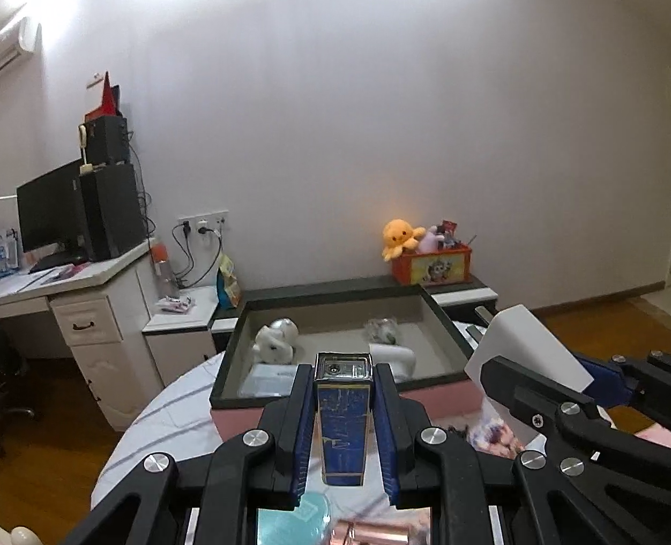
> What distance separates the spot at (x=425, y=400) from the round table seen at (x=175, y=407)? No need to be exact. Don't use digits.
two hundred eighty-seven millimetres
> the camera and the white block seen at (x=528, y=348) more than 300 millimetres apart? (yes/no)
no
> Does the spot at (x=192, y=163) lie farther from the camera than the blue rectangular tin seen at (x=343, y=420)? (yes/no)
yes
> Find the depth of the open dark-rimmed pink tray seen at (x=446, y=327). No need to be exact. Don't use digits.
three hundred ninety-seven millimetres
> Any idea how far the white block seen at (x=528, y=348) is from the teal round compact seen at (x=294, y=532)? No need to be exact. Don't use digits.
one hundred ninety-one millimetres
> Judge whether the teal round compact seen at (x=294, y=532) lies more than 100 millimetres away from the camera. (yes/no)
yes
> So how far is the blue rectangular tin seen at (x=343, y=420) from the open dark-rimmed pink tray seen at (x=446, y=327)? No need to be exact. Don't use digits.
three hundred nineteen millimetres
